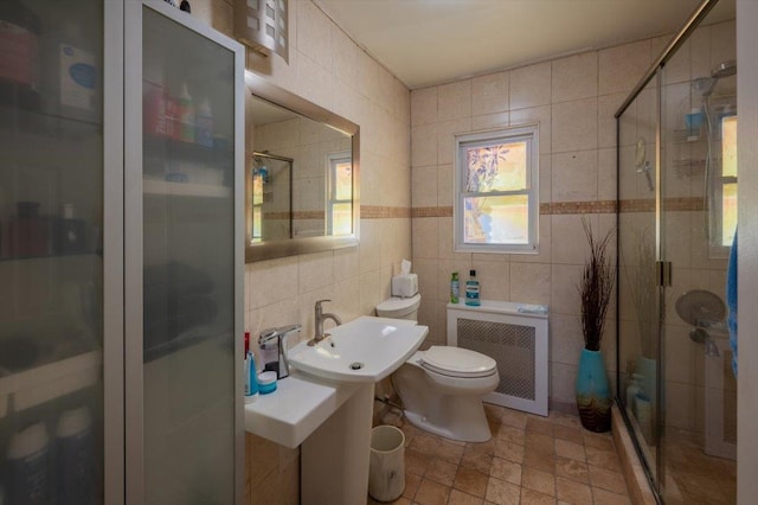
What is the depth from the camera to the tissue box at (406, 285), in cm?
241.6
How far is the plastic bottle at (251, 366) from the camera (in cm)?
113.2
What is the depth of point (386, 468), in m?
1.592
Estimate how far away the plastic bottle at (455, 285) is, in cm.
253.5
